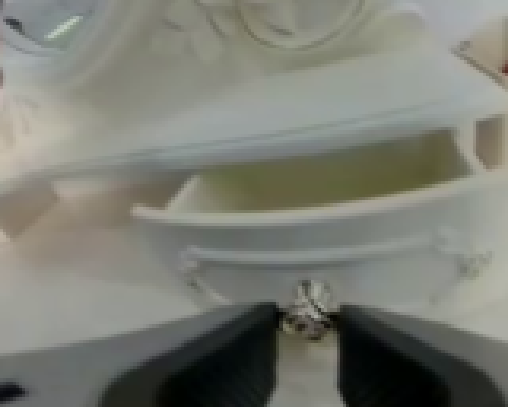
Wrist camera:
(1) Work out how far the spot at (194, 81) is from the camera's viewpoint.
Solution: 27.5 cm.
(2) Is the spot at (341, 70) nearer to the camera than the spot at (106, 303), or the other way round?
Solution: The spot at (341, 70).
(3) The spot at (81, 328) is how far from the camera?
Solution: 21.2 cm.
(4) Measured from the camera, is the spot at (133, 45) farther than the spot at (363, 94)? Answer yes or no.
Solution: Yes.
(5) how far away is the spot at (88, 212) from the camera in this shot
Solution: 36.6 cm.
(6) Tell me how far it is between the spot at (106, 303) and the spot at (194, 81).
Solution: 20.9 cm.
